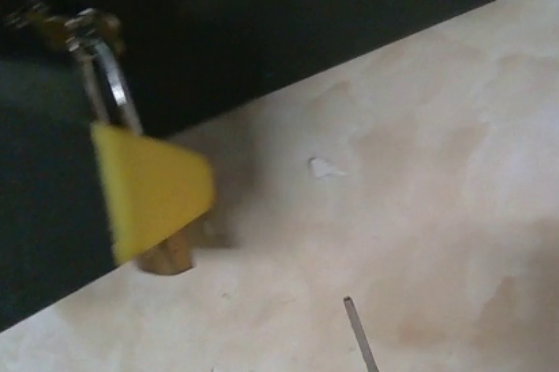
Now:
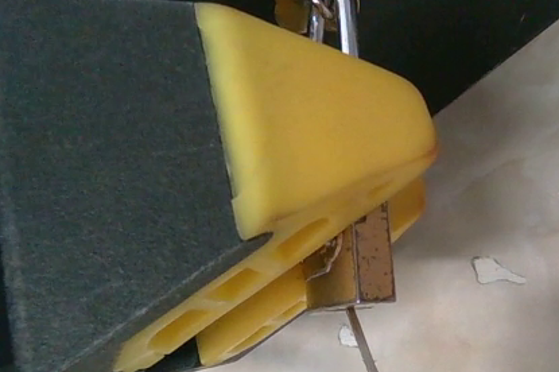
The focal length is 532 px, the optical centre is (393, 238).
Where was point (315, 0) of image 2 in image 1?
moved
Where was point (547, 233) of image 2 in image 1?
[363, 138]
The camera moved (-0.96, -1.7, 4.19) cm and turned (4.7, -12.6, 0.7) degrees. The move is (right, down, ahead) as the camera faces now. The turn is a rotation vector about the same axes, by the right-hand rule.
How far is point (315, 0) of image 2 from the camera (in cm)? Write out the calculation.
Match in image 1: it moved, so can't triangulate
Depth by eye: about 11.7 cm
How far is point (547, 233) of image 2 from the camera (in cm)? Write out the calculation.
Match in image 1: (363, 138)
Lens distortion: small
With the camera's turn undone = (363, 138) rotated by (-4.7, 12.6, -0.7) degrees = (480, 182)
Shift in x = 480 - 547 = -67 px
Pixels from centre = 480 - 393 = 87 px
Depth = (focal length * move right - pixels from centre * move ahead) / shift = (532 * (-0.96) - 87 * 4.19) / (-67) = (-510.72 - 364.53) / (-67) = -875.25 / (-67) = 13.1 cm
